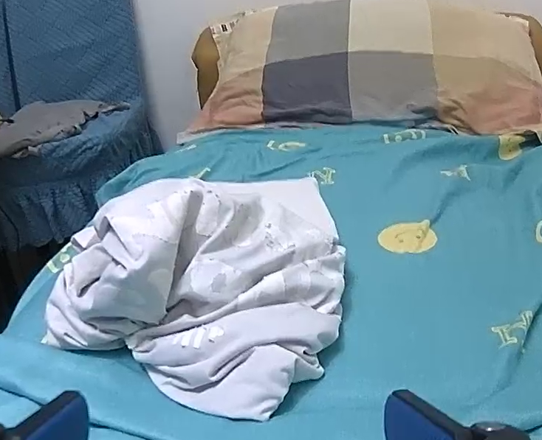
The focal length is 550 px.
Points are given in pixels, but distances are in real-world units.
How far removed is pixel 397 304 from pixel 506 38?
851 millimetres

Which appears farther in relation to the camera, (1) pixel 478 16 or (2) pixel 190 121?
(2) pixel 190 121

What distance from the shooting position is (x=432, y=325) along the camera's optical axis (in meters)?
0.453

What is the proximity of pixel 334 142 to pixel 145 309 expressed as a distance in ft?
1.831

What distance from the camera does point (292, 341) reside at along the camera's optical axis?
0.393 m

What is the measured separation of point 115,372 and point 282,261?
0.164 m

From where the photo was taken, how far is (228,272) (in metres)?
0.428

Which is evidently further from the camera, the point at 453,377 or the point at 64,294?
the point at 64,294

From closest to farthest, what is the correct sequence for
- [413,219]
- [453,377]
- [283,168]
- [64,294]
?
[453,377] → [64,294] → [413,219] → [283,168]

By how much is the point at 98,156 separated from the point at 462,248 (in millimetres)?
795

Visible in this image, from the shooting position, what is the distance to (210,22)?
136.2 cm

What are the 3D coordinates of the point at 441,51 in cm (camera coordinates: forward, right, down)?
(104.3, 34.7, -34.6)

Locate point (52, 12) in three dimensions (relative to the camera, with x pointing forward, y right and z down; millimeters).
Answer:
(1327, -578, -572)

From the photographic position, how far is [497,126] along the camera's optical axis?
0.932m

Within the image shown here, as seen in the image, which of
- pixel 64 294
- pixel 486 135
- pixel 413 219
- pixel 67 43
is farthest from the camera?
pixel 67 43

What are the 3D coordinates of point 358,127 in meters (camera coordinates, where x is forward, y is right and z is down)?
(0.965, 0.156, -0.165)

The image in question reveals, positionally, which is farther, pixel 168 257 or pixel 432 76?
pixel 432 76

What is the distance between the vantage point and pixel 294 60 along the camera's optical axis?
108.3cm

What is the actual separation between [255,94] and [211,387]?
2.561ft

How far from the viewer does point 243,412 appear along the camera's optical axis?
36.0 centimetres

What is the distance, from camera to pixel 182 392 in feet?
1.287

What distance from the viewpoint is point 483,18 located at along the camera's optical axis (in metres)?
1.099

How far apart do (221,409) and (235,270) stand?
0.369 feet
